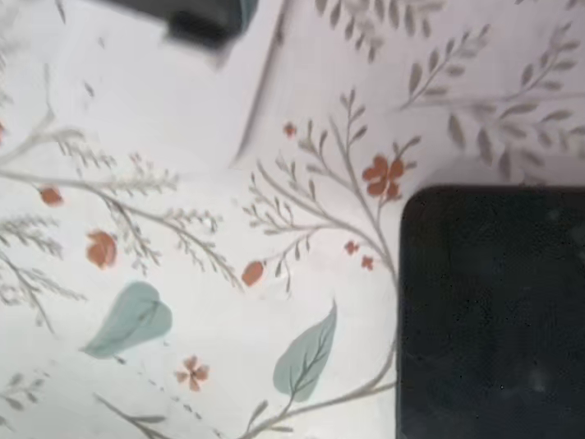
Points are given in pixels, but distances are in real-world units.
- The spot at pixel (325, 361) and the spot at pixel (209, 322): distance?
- 4.0 centimeters
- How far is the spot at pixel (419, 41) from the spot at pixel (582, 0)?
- 4.8 centimeters
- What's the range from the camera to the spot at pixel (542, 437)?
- 16.2 centimeters
